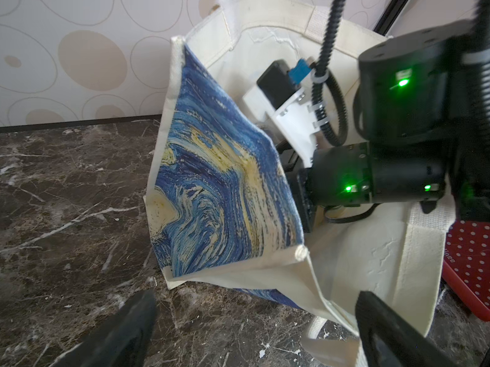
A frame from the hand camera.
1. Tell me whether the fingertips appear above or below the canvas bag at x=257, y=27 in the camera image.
Below.
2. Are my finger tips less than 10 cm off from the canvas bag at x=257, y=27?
No.
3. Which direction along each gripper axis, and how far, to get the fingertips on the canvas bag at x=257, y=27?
Right by 0.2 cm, then up by 13.5 cm, then forward by 25.0 cm.
